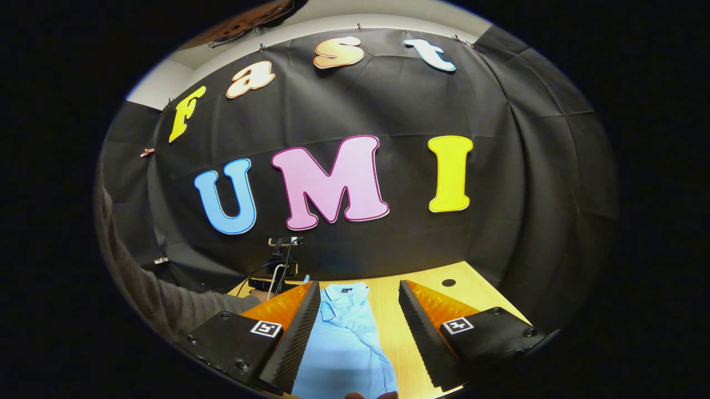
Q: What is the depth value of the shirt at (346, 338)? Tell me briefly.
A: 360 millimetres.
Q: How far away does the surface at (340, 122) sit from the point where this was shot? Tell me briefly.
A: Around 521 millimetres.
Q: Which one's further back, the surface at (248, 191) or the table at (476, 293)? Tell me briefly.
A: That's the surface at (248, 191).
